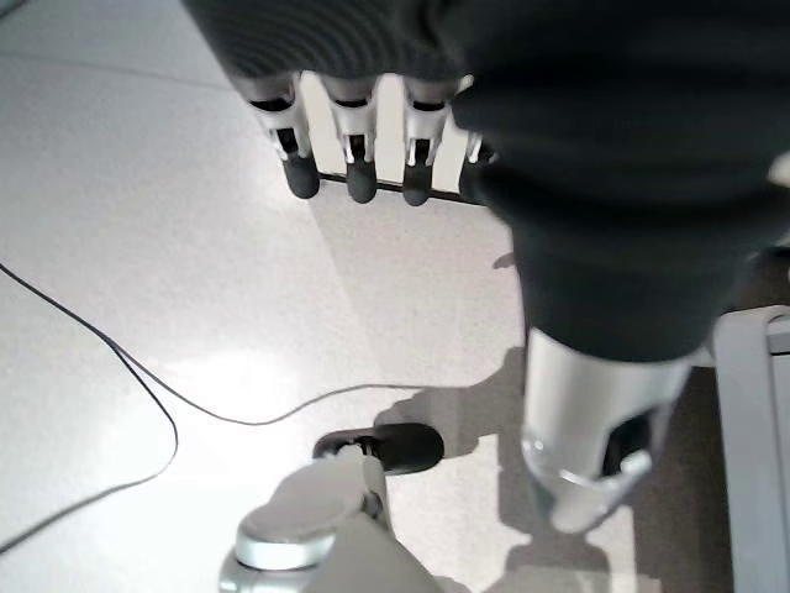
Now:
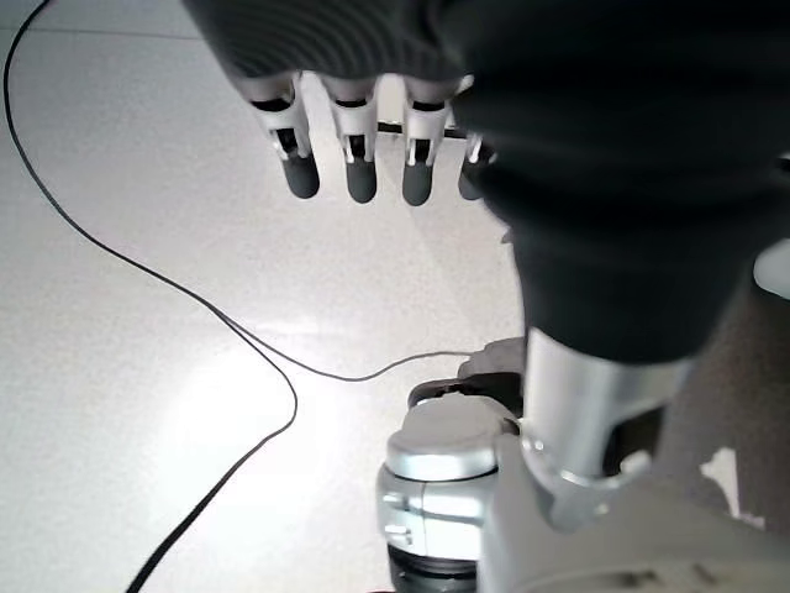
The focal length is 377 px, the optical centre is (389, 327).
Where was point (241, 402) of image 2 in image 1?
[133, 445]
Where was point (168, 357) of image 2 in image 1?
[61, 394]
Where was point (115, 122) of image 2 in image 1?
[43, 152]
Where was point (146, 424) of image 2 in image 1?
[28, 465]
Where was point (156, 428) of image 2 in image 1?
[38, 469]
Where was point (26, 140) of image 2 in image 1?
out of view
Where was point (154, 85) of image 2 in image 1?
[90, 119]
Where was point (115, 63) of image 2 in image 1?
[53, 95]
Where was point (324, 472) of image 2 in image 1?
[211, 525]
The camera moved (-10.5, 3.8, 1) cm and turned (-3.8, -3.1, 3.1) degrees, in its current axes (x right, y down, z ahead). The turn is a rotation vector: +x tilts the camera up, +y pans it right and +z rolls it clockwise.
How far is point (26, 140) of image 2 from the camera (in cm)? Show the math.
In image 1: out of view, so can't triangulate
Depth ≈ 66.0 cm
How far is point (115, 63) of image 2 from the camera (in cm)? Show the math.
In image 1: (53, 95)
Lens distortion: small
With the camera's turn undone = (53, 95) rotated by (3.8, 3.1, -3.1) degrees = (63, 89)
Disparity in x = 63 − 115 = -52 px
Pixels from centre = 63 − 389 = -326 px
Depth = (focal length × move right − pixels from centre × move ahead) / disparity = (377 × (-10.5) − (-326) × 1) / (-52) = (-3958.5 − (-326)) / (-52) = -3632.5 / (-52) = 69.9 cm
